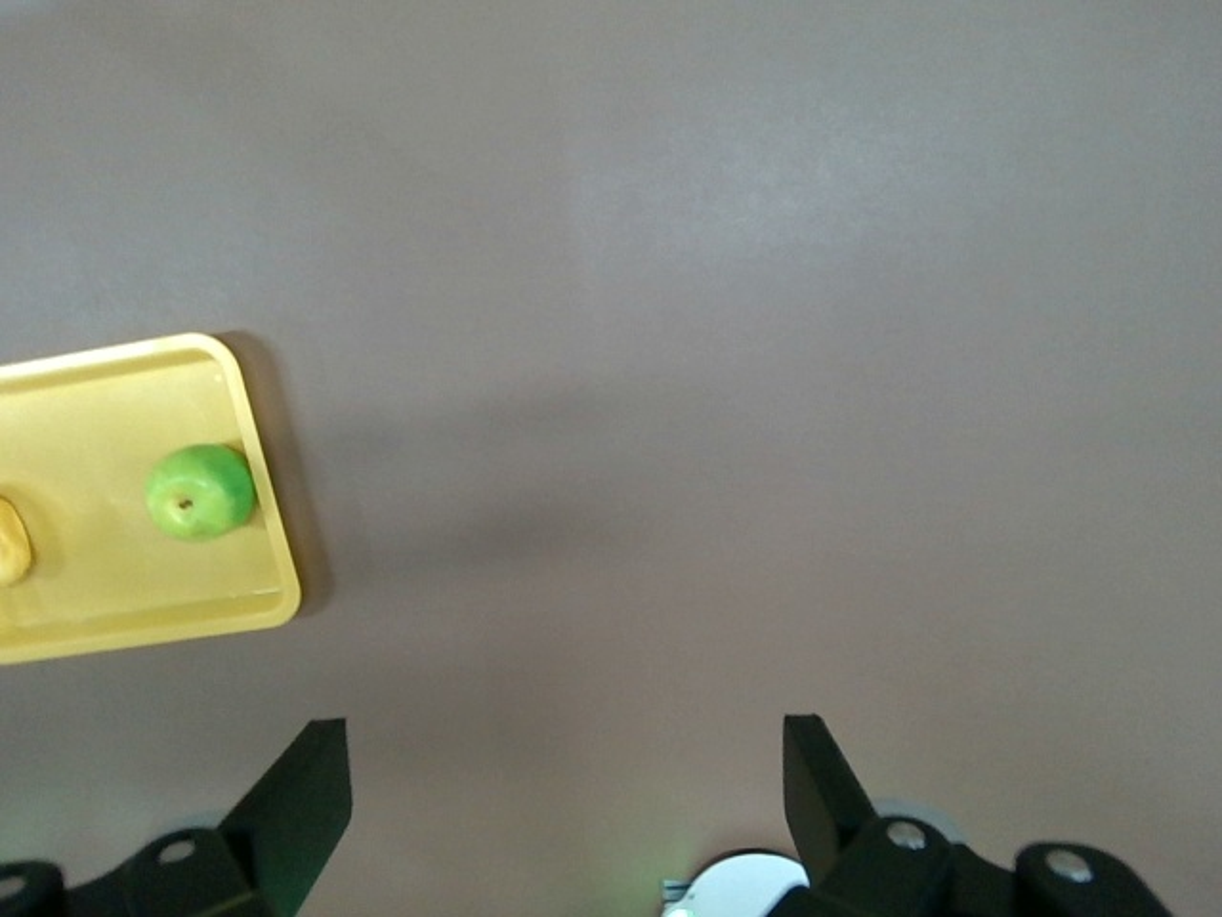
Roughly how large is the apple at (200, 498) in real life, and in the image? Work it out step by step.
Real size: about 7.9 cm
Edge pixels: (186, 447), (211, 537)
Size in pixels = sqrt((211 - 186)^2 + (537 - 447)^2) = 93 px
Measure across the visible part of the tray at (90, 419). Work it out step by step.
Real size: about 27.0 cm
Edge pixels: (110, 348), (152, 643)
Size in pixels = sqrt((152 - 110)^2 + (643 - 348)^2) = 298 px
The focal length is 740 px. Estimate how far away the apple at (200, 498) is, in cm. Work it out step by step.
Depth = focal length * real size / size in pixels = 740 * 7.9 / 93 = 62.9 cm
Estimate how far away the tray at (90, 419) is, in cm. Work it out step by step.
Depth = focal length * real size / size in pixels = 740 * 27.0 / 298 = 67.0 cm
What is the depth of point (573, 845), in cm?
73.9
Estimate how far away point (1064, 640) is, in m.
0.654
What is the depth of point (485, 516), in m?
0.659
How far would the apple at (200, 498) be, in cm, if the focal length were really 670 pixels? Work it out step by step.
Depth = focal length * real size / size in pixels = 670 * 7.9 / 93 = 56.9 cm
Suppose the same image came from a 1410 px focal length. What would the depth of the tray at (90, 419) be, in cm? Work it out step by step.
Depth = focal length * real size / size in pixels = 1410 * 27.0 / 298 = 127.8 cm
